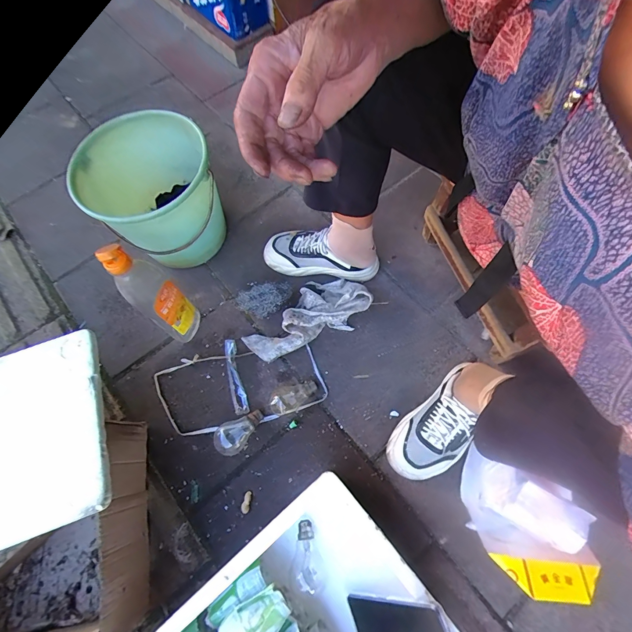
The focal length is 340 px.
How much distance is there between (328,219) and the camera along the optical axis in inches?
33.06

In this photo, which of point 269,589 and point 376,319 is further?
point 376,319

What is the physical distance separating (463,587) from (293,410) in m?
0.39

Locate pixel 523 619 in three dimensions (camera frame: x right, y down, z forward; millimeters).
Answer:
(325, 474, 532)

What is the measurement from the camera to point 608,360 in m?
0.20

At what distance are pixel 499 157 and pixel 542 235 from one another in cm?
8.4

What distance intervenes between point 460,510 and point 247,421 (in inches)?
15.93

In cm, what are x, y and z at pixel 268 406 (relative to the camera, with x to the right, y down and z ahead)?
(-9.1, 17.5, 65.8)

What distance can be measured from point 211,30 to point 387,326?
1125mm

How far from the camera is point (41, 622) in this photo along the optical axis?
21.22 inches

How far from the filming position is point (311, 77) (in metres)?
0.22

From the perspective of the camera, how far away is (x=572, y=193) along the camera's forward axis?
0.20 metres

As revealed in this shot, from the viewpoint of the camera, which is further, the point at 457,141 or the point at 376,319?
the point at 376,319

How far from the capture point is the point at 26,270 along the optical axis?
815 mm

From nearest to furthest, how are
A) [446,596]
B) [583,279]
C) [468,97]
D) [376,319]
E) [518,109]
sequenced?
[583,279]
[518,109]
[468,97]
[446,596]
[376,319]

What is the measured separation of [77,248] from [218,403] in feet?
1.75

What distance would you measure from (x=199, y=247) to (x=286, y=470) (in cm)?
48.1

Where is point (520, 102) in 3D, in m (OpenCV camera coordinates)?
(0.137, -0.144, 0.229)

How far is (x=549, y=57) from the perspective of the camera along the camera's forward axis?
19.9cm

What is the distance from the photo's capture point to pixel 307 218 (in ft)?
2.76

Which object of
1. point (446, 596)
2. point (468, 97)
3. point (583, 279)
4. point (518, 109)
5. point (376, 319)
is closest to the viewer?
point (583, 279)

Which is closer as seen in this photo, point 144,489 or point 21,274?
point 144,489

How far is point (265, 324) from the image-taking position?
727 millimetres
